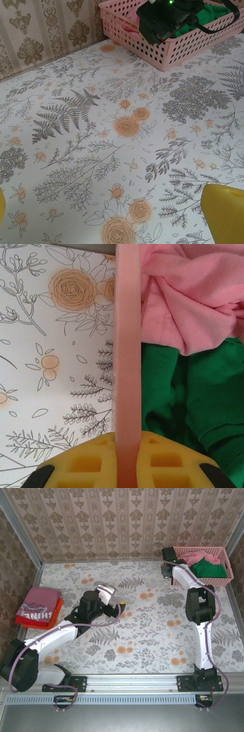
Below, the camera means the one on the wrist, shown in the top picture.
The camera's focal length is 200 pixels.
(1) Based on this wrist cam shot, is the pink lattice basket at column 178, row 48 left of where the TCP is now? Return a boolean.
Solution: False
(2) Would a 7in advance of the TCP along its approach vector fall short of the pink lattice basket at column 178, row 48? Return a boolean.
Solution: True
